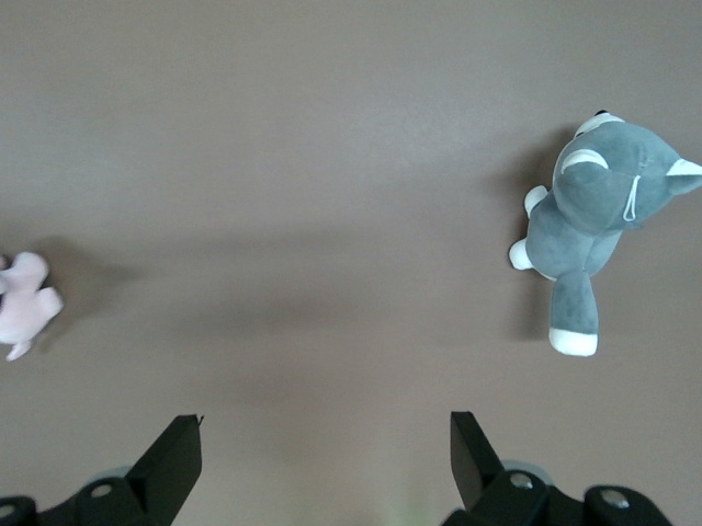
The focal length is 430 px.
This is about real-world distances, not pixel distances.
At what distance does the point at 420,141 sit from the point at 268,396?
16.57 inches

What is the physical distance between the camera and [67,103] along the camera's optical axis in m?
0.549

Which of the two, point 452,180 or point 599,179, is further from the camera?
point 452,180

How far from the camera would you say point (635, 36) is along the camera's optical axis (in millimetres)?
521

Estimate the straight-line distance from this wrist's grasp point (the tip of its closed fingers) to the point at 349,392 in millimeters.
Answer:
478

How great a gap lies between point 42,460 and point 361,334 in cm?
53.9

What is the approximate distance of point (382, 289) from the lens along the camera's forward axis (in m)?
0.592

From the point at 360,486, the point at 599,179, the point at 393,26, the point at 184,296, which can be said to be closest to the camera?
the point at 599,179

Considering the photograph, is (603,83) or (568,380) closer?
(603,83)

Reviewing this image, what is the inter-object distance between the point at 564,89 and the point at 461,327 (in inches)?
13.34

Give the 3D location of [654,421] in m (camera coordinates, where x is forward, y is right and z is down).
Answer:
(0.626, 0.448, 0.234)

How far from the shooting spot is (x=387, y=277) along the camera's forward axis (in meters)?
0.589

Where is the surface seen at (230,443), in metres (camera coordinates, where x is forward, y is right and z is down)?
(0.644, -0.187, 0.273)

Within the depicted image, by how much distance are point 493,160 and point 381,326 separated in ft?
0.886

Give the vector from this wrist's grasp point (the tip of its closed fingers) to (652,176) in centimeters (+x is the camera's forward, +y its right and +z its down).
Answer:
(24.4, 30.1, -14.5)

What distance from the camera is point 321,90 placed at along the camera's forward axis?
54.0 cm

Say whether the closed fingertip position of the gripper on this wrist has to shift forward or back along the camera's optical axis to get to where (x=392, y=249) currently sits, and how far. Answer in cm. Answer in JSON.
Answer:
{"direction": "forward", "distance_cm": 41.7}

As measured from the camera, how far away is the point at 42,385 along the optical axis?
0.630m

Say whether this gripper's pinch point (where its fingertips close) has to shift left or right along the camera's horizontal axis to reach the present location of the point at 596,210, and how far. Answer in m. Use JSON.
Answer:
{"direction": "right", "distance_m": 0.261}

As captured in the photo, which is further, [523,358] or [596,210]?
[523,358]

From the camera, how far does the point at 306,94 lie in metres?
0.542

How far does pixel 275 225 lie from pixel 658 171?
437 millimetres

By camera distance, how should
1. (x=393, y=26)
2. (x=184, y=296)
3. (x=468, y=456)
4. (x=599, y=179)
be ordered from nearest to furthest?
(x=468, y=456), (x=599, y=179), (x=393, y=26), (x=184, y=296)

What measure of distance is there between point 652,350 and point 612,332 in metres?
0.065

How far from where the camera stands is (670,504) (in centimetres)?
65.3

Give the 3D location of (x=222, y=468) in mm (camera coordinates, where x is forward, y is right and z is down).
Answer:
(653, -204, 316)

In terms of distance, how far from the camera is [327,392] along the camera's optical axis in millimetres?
625
